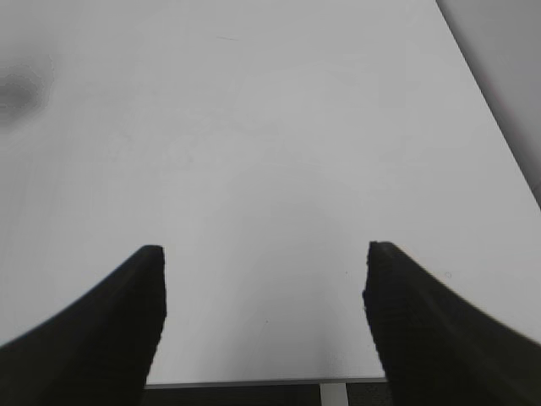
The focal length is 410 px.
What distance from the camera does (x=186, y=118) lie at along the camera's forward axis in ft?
1.582

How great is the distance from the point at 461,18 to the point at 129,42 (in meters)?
0.473

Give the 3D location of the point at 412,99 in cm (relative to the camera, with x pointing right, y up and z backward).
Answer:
(17.4, 11.0, -51.9)

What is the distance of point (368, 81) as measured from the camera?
1.754 ft

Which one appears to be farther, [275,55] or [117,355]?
[275,55]

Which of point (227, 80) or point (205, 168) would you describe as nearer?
point (205, 168)

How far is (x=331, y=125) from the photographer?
48.6cm

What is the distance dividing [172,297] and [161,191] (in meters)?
0.113

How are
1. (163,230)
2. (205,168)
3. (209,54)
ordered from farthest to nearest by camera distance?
(209,54) > (205,168) > (163,230)

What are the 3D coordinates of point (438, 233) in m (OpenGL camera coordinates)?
(0.162, -0.044, -0.407)

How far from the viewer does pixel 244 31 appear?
58.7 cm

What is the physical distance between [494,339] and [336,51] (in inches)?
21.37

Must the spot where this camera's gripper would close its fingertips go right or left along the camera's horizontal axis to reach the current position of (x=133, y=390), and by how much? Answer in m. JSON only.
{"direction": "left", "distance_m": 0.031}

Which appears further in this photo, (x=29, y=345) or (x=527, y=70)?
(x=527, y=70)

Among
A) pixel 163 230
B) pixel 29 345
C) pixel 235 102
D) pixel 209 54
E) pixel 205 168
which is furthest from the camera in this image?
pixel 209 54

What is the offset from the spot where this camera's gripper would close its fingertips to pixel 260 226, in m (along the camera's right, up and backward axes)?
(-0.010, -0.012, -0.281)

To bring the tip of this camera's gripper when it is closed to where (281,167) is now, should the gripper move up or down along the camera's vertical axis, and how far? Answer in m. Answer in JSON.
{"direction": "up", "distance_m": 0.048}

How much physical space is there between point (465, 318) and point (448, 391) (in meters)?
0.014

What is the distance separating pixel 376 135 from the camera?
480mm

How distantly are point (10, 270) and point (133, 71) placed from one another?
27.7cm

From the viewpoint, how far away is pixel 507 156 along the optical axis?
1.542ft

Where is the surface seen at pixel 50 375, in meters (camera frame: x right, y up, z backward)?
(-0.033, -0.028, -0.062)

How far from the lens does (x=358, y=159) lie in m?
0.458

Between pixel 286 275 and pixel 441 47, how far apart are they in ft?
1.349

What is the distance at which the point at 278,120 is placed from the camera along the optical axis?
487 millimetres

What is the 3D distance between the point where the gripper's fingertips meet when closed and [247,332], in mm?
241

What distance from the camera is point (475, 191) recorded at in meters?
0.439
